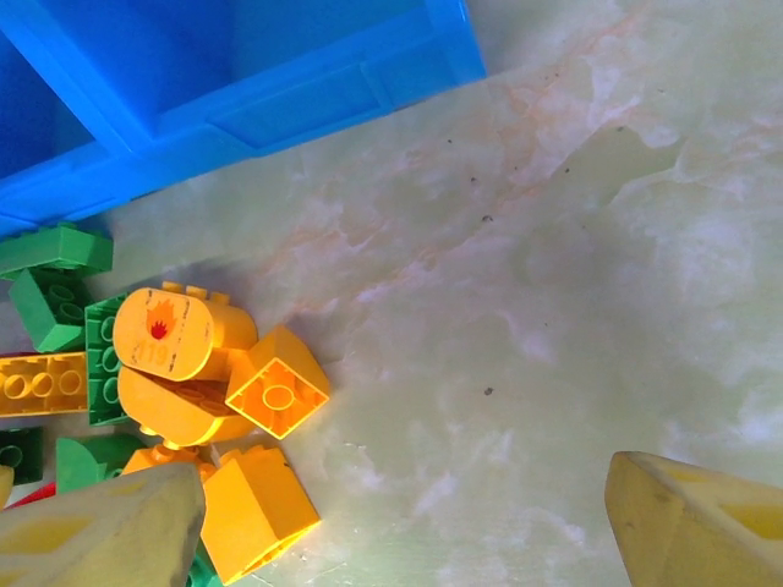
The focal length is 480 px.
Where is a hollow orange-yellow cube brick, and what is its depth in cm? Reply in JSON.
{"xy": [278, 384], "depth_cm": 20.2}
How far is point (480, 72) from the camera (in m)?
0.184
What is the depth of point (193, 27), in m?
0.244
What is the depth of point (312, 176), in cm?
24.0
